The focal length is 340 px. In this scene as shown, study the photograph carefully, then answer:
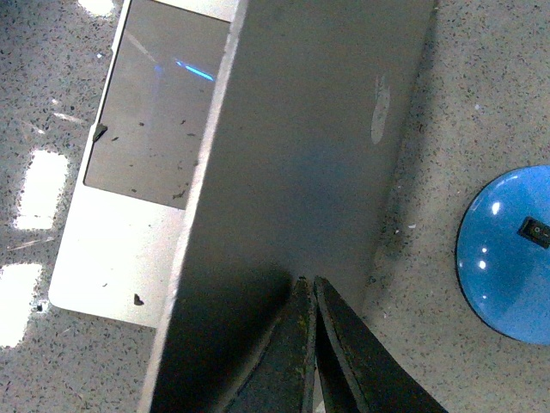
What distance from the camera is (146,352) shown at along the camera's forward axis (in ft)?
0.80

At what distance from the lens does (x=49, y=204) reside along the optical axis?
23.6cm

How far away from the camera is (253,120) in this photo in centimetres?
7.2

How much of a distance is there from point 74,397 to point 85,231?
0.384ft

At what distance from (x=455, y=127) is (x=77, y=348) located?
32.5 cm

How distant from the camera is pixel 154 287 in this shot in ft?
0.78

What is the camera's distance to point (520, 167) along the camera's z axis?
10.78 inches

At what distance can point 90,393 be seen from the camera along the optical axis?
23.9cm

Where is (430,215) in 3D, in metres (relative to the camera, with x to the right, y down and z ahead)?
(0.120, 0.004, 0.266)

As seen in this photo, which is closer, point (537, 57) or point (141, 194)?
point (141, 194)

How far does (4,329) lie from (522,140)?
411 millimetres

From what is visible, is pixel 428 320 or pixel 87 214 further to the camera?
pixel 428 320

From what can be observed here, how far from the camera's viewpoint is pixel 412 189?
26.4 centimetres

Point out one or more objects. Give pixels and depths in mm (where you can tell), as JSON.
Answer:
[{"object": "trackpad", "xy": [155, 112], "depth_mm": 240}, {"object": "lid", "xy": [502, 258], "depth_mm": 252}, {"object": "apple logo", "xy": [378, 116]}]

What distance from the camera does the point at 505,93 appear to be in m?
0.27

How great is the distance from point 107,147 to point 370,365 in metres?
0.23

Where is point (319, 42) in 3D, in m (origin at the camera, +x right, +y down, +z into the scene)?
(0.011, -0.043, 0.088)

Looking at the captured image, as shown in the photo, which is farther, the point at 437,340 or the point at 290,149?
the point at 437,340
